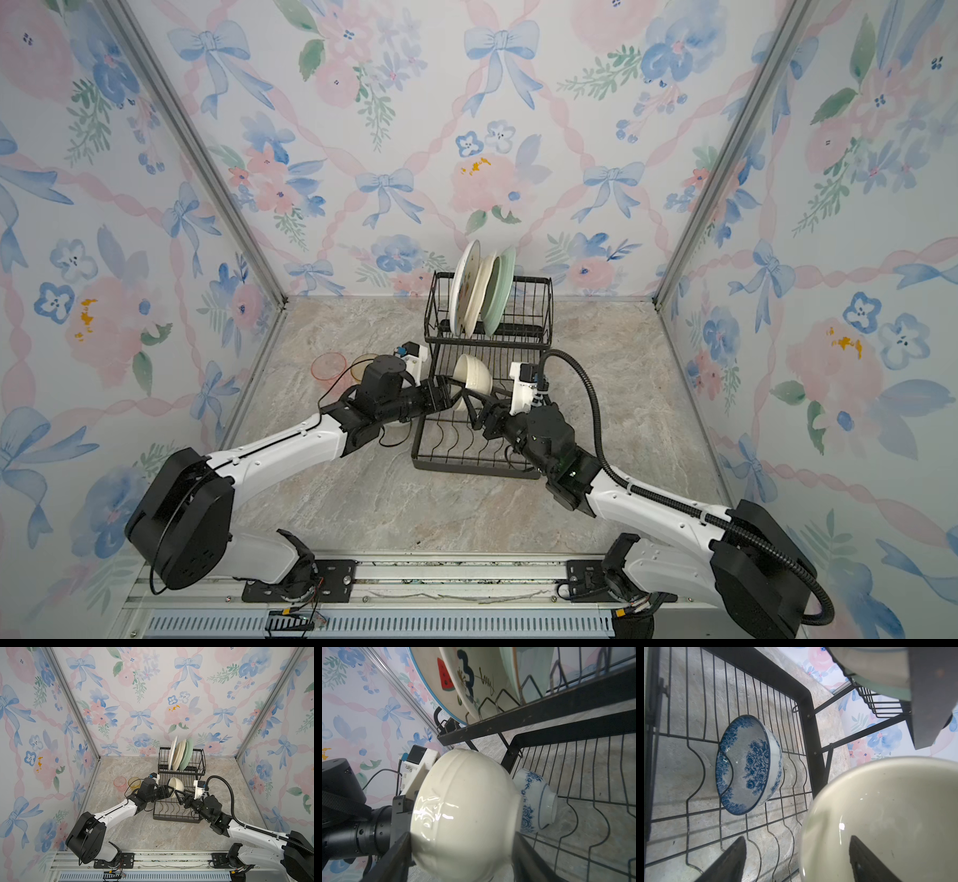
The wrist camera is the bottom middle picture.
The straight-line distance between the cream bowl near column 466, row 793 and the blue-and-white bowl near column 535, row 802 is 0.166 meters.
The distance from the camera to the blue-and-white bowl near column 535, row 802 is 0.217 meters.
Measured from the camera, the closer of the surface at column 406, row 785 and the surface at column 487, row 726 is the surface at column 487, row 726.
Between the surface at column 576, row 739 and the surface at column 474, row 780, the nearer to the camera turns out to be the surface at column 474, row 780.
